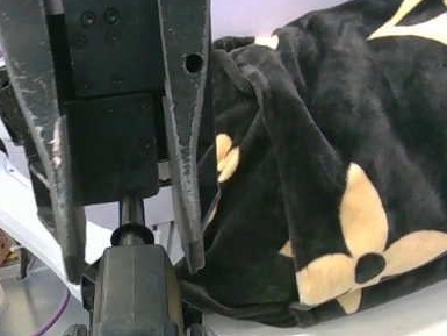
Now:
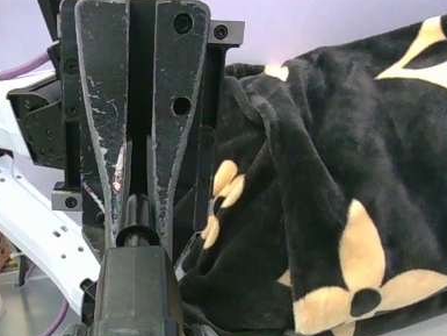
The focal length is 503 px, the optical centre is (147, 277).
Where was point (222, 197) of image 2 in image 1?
[218, 171]
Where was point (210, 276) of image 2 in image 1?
[211, 252]
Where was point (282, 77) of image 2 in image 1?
[272, 45]
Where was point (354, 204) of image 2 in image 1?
[352, 167]
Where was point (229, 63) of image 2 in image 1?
[216, 37]
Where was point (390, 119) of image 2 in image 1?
[385, 78]
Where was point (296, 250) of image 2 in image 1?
[296, 219]
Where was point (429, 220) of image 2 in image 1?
[430, 179]
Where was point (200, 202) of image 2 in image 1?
hidden
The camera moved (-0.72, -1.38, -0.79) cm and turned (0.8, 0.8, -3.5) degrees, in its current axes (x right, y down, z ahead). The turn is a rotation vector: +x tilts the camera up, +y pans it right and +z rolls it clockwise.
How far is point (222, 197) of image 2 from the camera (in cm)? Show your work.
Match in image 1: (218, 171)
Lens distortion: small
Without the rotation = (218, 171) rotated by (-0.8, -0.8, 3.5) degrees = (217, 183)
Parallax in y = 183 - 197 = -14 px
Pixels from centre = 183 - 277 = -94 px
Depth = (focal length × move down - pixels from centre × move ahead) / parallax = (503 × (-1.38) - (-94) × (-0.79)) / (-14) = (-694.14 - 74.26) / (-14) = -768.4 / (-14) = 54.9 cm
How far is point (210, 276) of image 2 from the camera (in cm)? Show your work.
Match in image 1: (211, 252)
Lens distortion: small
Without the rotation = (211, 252) rotated by (-0.8, -0.8, 3.5) degrees = (205, 263)
Parallax in y = 263 - 276 = -13 px
Pixels from centre = 263 - 277 = -14 px
Depth = (focal length × move down - pixels from centre × move ahead) / parallax = (503 × (-1.38) - (-14) × (-0.79)) / (-13) = (-694.14 - 11.06) / (-13) = -705.2 / (-13) = 54.2 cm
